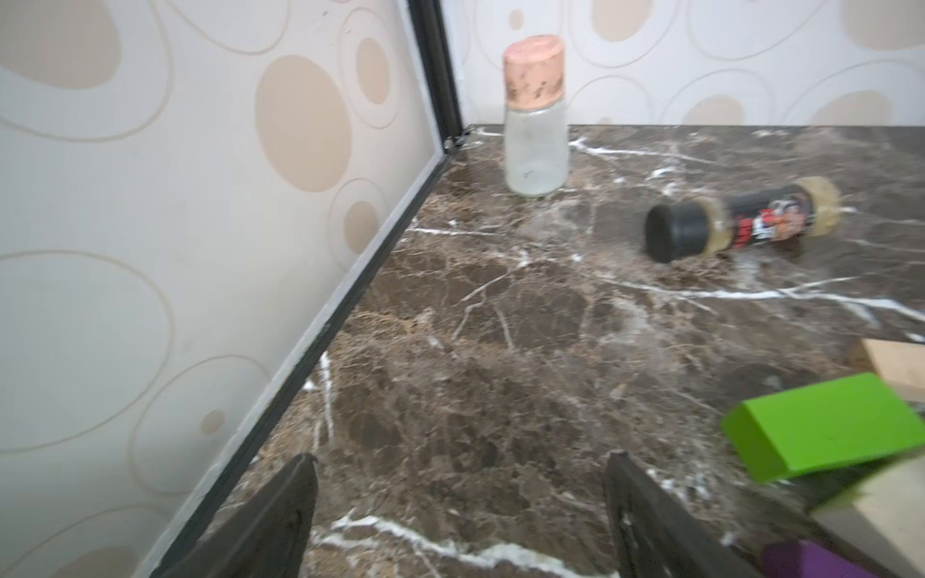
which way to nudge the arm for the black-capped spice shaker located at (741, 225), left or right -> Going by the photo, right.
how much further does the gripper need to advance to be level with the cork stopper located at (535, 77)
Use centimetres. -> 23 centimetres from the fingertips.
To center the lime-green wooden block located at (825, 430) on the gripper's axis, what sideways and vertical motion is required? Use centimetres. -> It's 16 centimetres to the right and 3 centimetres down in the gripper's frame.
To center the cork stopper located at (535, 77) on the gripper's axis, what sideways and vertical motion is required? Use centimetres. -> The in-plane displacement from the gripper axis to the cork stopper located at (535, 77) amounts to 6 centimetres to the right and 11 centimetres up.
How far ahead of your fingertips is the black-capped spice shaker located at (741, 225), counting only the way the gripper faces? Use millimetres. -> That'd be 147 millimetres.
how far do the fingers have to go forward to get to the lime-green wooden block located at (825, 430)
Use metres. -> 0.04 metres more.
